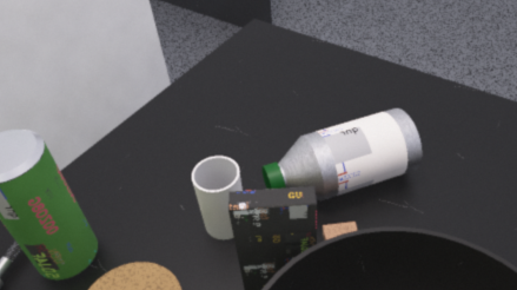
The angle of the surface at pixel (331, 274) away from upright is 6°.
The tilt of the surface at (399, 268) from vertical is 8°.
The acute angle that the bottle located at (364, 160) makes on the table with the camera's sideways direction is 18°.
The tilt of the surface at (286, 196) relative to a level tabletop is 0°.
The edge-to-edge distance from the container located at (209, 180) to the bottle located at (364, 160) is 1in.
